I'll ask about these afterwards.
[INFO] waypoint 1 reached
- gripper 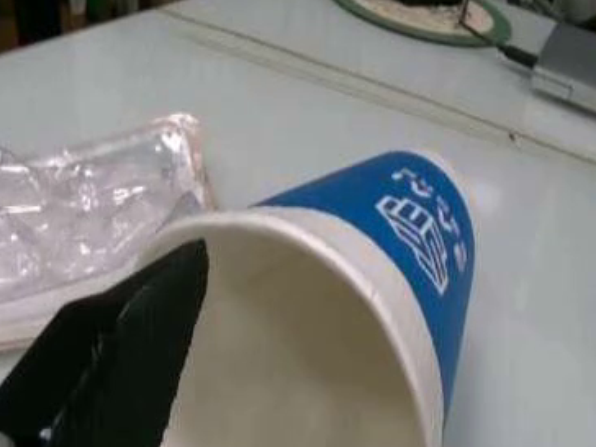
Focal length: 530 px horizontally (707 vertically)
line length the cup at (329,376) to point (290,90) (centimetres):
24.8
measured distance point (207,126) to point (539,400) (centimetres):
22.1
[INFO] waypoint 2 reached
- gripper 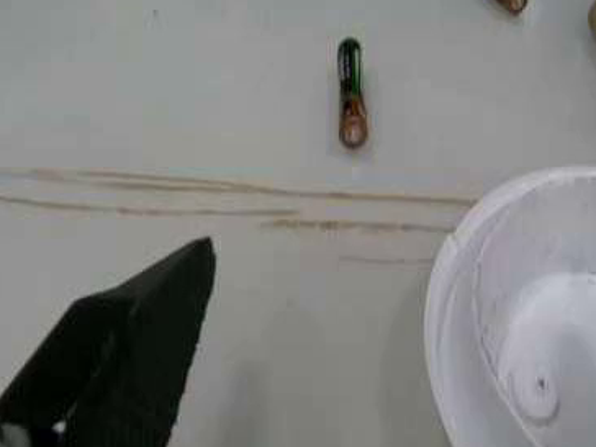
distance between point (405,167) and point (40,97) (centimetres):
13.3
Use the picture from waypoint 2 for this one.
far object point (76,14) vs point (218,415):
point (76,14)
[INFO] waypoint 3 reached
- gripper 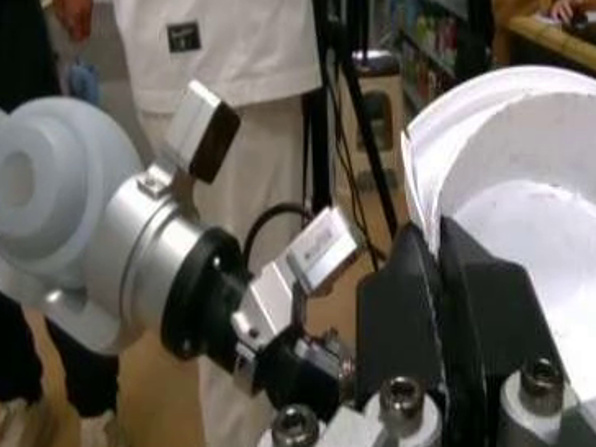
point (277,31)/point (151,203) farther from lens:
point (277,31)
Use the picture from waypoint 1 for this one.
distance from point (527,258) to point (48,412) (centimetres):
24.5
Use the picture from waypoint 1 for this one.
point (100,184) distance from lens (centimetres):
26.4
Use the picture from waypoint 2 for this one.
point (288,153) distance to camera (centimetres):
17.8
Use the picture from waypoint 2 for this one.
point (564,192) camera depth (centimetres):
13.4
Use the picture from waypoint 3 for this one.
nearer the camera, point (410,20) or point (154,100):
point (154,100)
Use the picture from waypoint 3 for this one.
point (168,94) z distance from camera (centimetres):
87.8
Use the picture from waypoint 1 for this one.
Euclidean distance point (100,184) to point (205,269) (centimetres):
15.7
